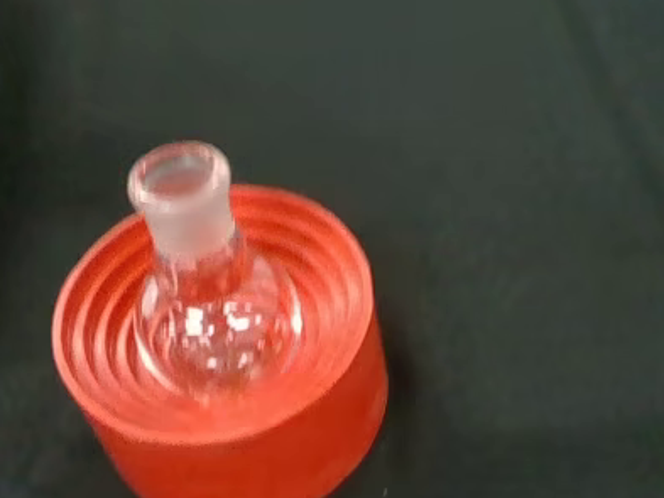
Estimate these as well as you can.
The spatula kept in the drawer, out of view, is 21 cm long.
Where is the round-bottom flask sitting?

In the red ribbed stand

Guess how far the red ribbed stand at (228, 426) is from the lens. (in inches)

About 10.8 in.

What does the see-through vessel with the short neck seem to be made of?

It seems to be made of clear glass.

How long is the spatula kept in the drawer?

21 cm

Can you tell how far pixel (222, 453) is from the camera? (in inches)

10.6 in or so.

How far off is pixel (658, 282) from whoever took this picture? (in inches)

It's about 13.4 in away.

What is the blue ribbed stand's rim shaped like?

It's round, but the stand is red, not blue

